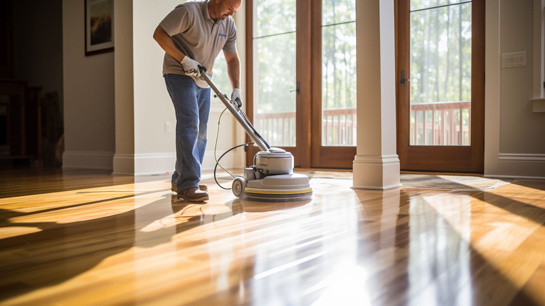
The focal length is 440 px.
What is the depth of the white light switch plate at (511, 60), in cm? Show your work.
Endpoints: (501, 60), (526, 58)
Real span ~ 21.1 cm
Span in pixels = sqrt((526 - 501)**2 + (60 - 58)**2) = 25 px
Depth = focal length * real span / span in pixels = 440 * 21.1 / 25 = 371.4 cm
